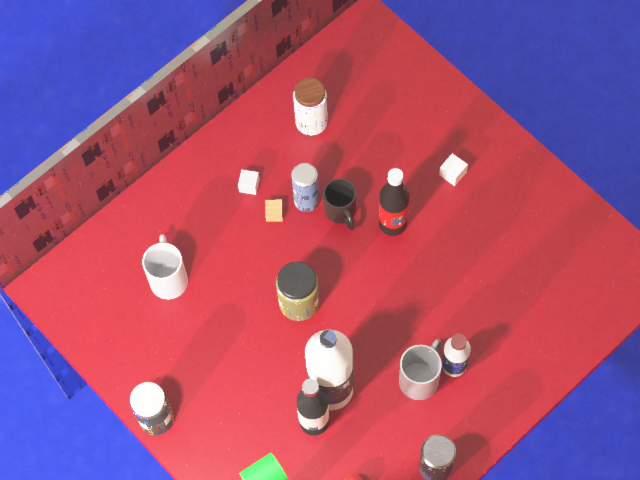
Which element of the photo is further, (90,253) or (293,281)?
(90,253)

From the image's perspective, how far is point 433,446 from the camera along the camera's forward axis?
2.669 metres

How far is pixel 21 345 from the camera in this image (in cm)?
372.7

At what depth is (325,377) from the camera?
2.633 meters

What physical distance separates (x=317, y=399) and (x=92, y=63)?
1.746 m

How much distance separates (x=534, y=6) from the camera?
4095 mm

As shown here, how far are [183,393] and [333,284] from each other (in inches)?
15.00

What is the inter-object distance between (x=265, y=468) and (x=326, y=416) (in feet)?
1.830

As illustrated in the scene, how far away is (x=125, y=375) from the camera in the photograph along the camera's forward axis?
112.94 inches

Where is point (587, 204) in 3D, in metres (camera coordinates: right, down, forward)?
(0.564, -0.075, 2.991)

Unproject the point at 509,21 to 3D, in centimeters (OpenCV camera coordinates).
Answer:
(54.4, -62.8, 407.7)

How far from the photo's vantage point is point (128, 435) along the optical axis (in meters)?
3.624

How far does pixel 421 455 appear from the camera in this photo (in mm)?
2670

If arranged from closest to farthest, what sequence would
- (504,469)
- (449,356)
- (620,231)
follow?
(449,356) < (620,231) < (504,469)

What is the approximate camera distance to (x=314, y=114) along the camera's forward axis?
9.781ft

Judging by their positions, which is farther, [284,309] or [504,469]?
[504,469]

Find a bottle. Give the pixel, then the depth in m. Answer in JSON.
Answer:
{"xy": [312, 408], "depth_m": 2.664}

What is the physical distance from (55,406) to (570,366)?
144.5 centimetres
